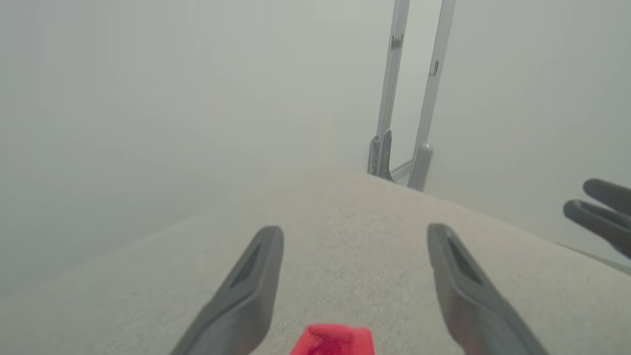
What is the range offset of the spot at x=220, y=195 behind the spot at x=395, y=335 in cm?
49.6 centimetres.
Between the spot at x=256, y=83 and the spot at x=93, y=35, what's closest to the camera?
The spot at x=93, y=35.
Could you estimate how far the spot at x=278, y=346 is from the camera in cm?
25.2 centimetres.
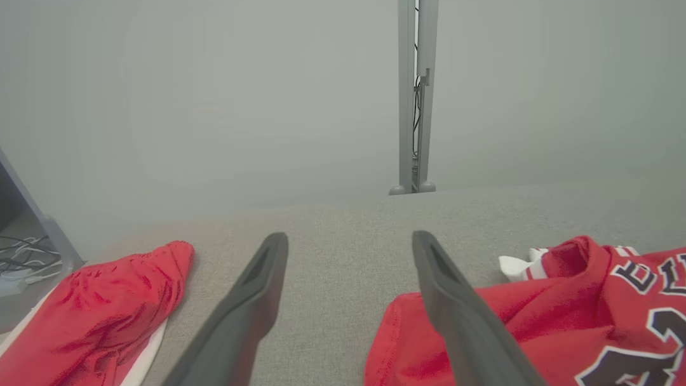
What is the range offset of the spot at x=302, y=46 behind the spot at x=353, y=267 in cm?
30.9 centimetres.
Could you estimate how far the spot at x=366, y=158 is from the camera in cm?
74.6 centimetres.
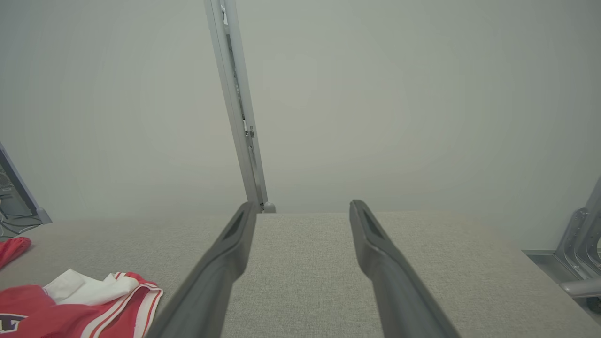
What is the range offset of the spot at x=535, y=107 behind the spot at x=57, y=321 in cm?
34.3 centimetres.
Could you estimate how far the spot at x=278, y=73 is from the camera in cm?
61.8 centimetres.
